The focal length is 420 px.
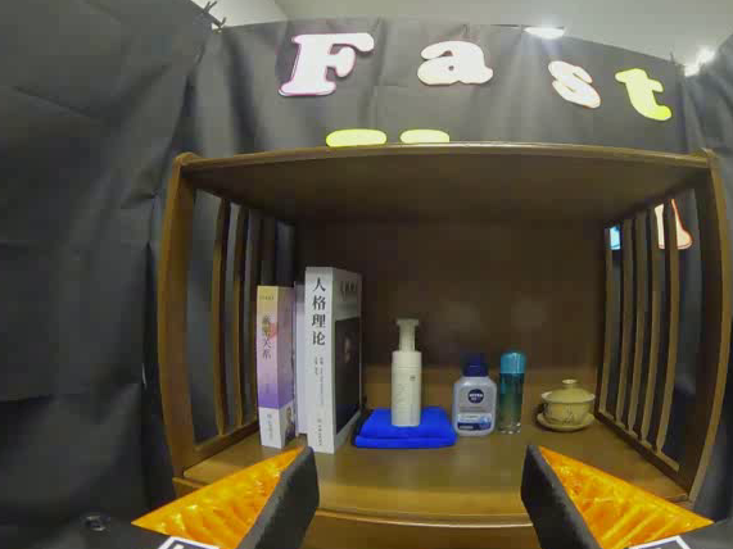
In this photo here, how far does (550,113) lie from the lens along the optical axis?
1.121 metres

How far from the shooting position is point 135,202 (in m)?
0.945

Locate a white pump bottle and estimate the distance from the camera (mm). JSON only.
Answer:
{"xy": [406, 373], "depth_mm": 576}

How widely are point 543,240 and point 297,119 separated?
83.5 cm

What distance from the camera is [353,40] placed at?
1225 mm

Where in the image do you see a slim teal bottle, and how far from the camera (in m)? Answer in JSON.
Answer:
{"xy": [510, 390], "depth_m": 0.551}

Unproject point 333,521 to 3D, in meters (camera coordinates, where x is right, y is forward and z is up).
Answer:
(-0.041, 0.329, -0.263)

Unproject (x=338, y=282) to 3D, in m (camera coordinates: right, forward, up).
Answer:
(-0.036, 0.531, -0.012)

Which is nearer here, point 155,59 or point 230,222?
point 230,222

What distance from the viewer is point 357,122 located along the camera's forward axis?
1.139 m

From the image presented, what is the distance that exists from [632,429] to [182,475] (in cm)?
56.8

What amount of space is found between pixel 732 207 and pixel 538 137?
686 millimetres

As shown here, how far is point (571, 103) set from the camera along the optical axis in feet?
3.706

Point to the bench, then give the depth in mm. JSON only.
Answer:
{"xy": [444, 471], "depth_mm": 426}

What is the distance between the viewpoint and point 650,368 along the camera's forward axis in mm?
416

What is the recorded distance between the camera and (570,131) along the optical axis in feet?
3.630

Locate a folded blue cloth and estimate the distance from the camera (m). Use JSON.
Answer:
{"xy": [389, 436], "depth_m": 0.512}

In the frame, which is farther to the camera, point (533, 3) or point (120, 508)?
point (533, 3)

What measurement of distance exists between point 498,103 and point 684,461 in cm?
117.8

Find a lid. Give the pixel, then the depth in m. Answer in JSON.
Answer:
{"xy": [570, 393], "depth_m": 0.537}

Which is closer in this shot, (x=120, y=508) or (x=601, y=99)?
(x=120, y=508)

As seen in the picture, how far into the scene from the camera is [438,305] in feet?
2.240
